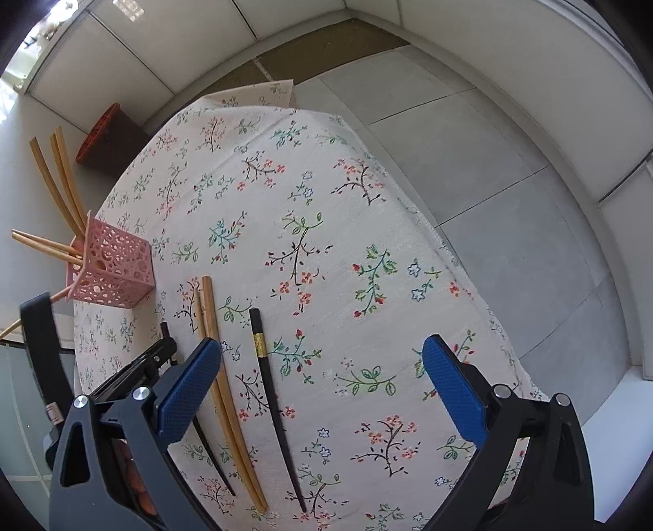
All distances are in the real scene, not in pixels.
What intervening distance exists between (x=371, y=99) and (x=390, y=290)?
0.59 metres

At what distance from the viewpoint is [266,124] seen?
0.835ft

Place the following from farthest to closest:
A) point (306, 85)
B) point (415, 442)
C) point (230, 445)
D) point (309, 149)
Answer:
point (306, 85) > point (309, 149) > point (230, 445) > point (415, 442)

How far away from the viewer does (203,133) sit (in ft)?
0.92

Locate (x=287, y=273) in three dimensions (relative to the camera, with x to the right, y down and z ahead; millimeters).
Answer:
(-29, 3, 204)

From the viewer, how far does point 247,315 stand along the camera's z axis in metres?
0.21

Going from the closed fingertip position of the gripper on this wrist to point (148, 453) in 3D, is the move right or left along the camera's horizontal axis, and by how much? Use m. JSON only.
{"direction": "left", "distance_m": 0.045}

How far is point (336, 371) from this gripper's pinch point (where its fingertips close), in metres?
0.06

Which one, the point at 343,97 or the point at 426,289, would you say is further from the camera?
the point at 343,97

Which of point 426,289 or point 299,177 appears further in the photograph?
point 299,177

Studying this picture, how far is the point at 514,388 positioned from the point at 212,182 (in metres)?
0.35

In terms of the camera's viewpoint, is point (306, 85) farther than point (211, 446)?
Yes

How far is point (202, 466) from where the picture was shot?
18.5 centimetres

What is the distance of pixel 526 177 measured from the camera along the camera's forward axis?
39.2 cm

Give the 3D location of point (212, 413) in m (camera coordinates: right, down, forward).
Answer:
(-0.105, 0.137, 0.196)

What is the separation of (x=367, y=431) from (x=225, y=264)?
0.621ft

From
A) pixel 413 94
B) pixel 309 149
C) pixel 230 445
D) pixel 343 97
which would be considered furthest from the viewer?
pixel 343 97

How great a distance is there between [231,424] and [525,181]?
657mm

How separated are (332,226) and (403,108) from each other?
1.698 feet

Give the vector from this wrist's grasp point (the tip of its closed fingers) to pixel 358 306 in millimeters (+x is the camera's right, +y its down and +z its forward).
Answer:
(26, -10, 53)

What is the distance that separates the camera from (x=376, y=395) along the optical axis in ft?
0.54

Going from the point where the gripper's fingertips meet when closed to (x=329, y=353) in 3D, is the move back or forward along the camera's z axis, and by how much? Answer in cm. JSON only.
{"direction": "forward", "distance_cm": 5.1}

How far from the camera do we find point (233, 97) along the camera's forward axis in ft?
1.11

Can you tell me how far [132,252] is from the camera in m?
0.23

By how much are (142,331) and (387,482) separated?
30.6cm

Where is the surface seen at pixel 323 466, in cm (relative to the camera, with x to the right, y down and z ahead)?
(0.1, 15.9, 15.9)

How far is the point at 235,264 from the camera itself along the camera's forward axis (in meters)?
0.22
